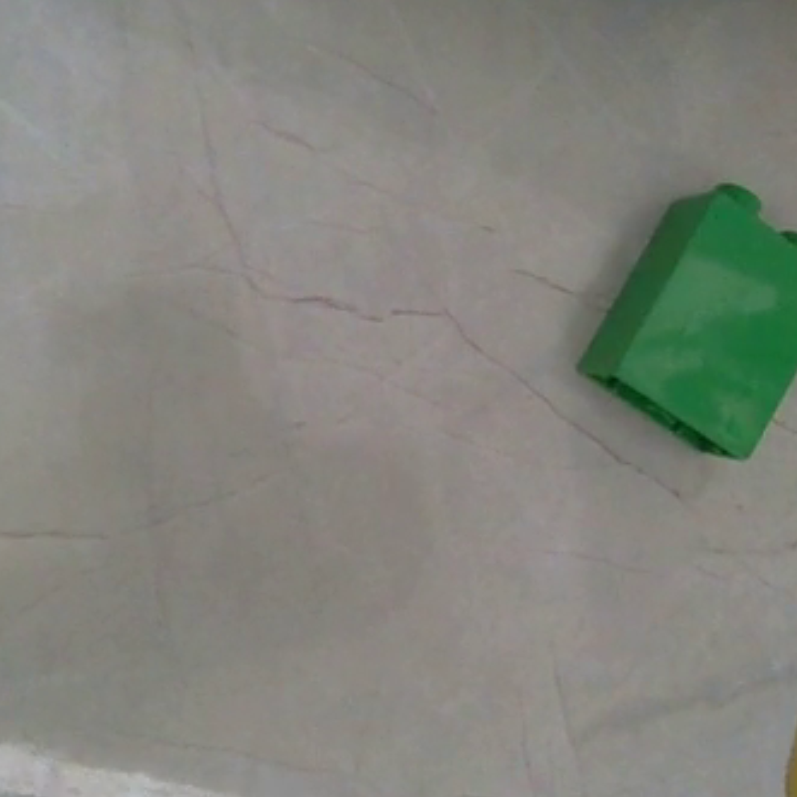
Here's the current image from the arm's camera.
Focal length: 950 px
Lining the jaws up with the green lego requires a translation of 59 millimetres to the right and 8 millimetres up.
Counting only the direction the gripper points, the green lego is ahead of the jaw tips by 85 millimetres.
